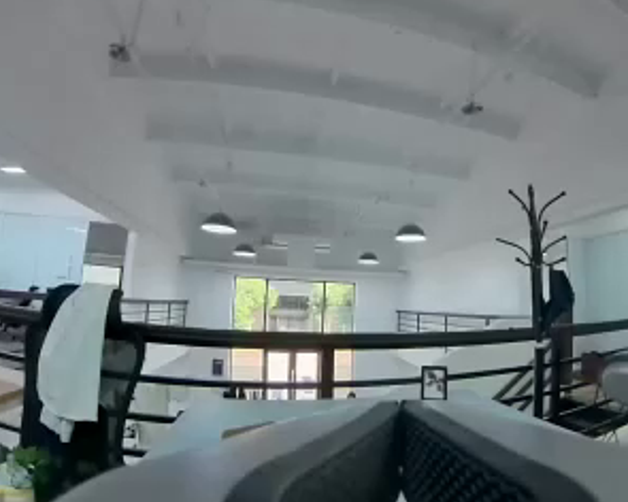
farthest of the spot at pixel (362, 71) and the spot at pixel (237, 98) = The spot at pixel (237, 98).
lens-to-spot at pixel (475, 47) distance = 8 feet.
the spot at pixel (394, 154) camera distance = 16 feet.
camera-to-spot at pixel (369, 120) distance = 14 feet.
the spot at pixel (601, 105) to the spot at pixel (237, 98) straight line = 15 feet.
